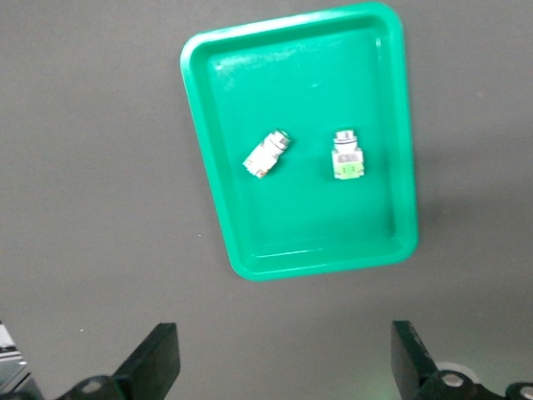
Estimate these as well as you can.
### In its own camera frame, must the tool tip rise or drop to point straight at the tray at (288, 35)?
up

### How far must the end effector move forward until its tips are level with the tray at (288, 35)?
0.30 m

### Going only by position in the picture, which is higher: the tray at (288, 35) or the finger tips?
the tray at (288, 35)

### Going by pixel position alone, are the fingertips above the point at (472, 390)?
yes

